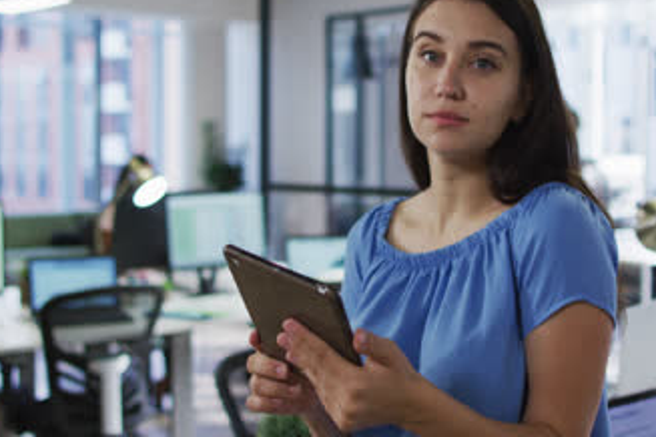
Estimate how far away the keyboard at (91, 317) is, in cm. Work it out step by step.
Endpoints: (51, 318), (125, 312)
True size: about 28.3 cm
Size in pixels = sqrt((125 - 51)^2 + (318 - 312)^2) = 74 px
Focal length: about 890 px
Distance = focal length * true size / size in pixels = 890 * 28.3 / 74 = 340.4 cm
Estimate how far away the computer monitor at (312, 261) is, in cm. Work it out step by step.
Endpoints: (285, 256), (344, 256)
True size: about 28.8 cm
Size in pixels = 344 - 285 = 59 px
Distance = focal length * true size / size in pixels = 890 * 28.8 / 59 = 434.4 cm
